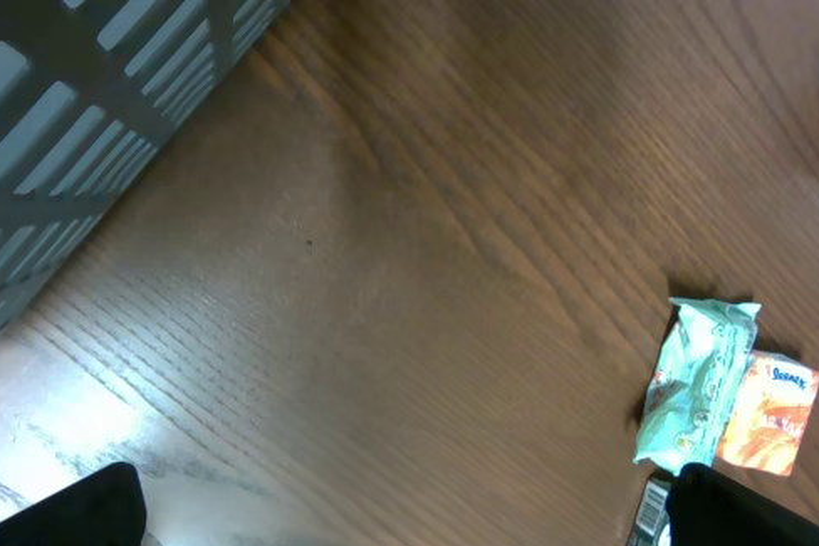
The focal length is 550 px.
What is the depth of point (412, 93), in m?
0.300
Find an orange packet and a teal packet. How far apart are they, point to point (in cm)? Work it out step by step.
Orange packet: pixel (779, 385), depth: about 34.8 cm
Teal packet: pixel (705, 353), depth: about 33.0 cm
Offset in the image plane: about 6.3 cm
Depth offset = 34.8 - 33.0 = 1.8 cm
Total distance = sqrt(offset in the image plane^2 + depth offset^2) = sqrt(6.3^2 + 1.8^2) = 6.6 cm
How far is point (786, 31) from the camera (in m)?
0.351
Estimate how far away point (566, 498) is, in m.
0.354
